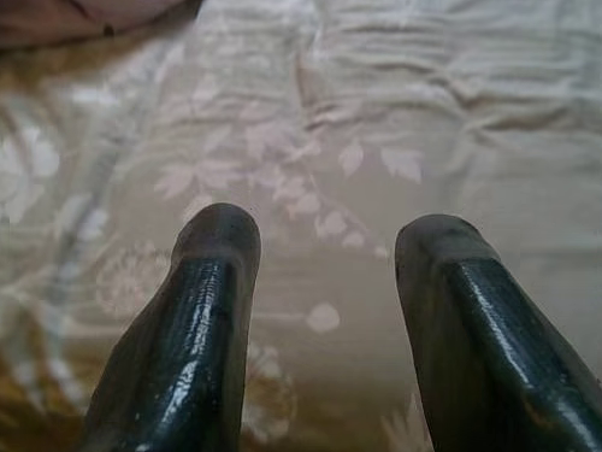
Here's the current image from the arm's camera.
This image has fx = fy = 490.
<question>How much deeper does the spot at x=472, y=16 sit in the image than the spot at x=308, y=446?</question>
<answer>~0.163 m</answer>
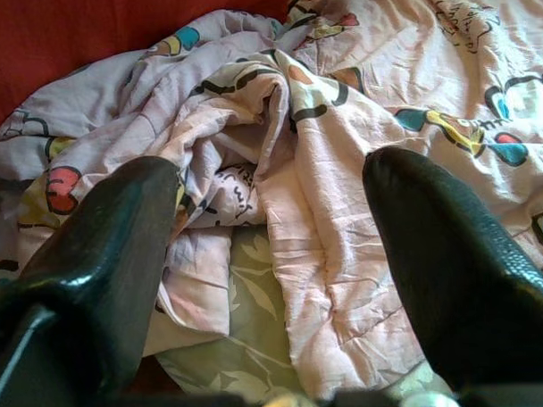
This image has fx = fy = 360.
<question>How much deeper does the spot at x=456, y=85 sit in the image than the spot at x=94, y=70?</question>
<answer>~0.079 m</answer>
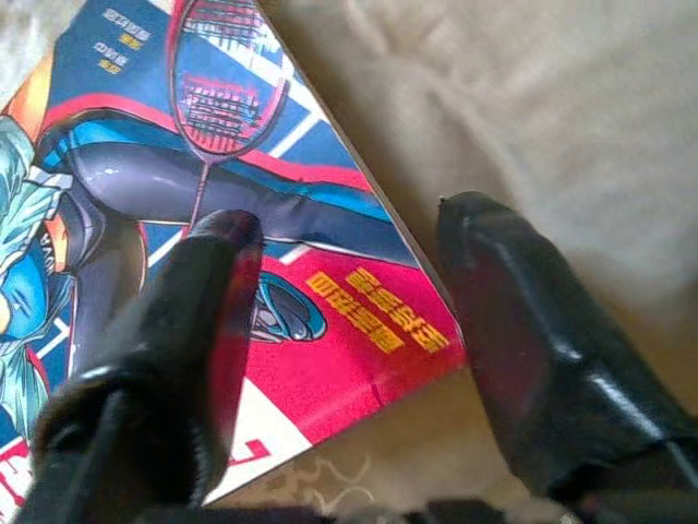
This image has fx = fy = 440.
<question>How much deeper does the spot at x=62, y=213 sit in the image than the spot at x=359, y=278?</question>
<answer>~0.033 m</answer>
